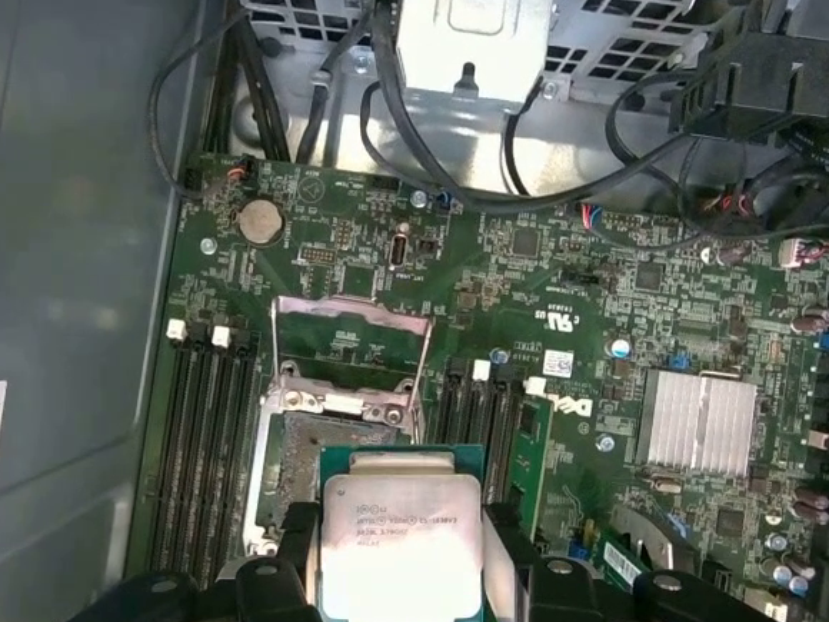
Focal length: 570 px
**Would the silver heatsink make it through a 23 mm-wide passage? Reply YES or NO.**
NO.

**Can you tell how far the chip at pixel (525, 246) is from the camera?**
Approximately 262 mm.

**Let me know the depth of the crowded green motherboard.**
Approximately 260 mm.

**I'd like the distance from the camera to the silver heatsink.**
Approximately 247 mm.

